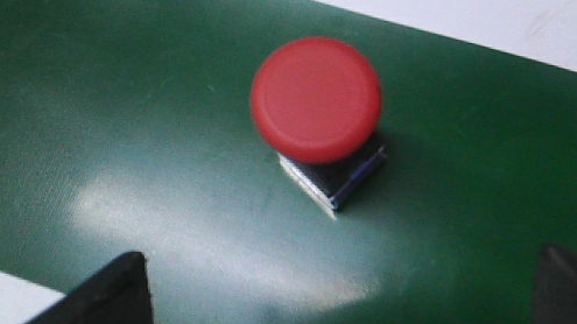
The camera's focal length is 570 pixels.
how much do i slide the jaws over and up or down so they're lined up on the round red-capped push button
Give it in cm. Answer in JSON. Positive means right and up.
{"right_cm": -1.0, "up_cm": 2.7}
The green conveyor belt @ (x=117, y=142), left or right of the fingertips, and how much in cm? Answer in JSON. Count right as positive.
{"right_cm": -9.6}
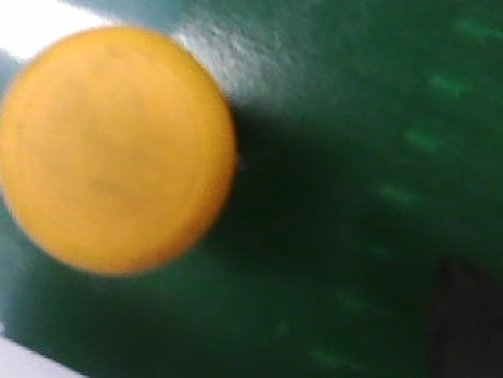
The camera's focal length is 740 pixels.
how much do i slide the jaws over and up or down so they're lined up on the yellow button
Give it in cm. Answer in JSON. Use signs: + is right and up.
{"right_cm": -1.2, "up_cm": 2.4}
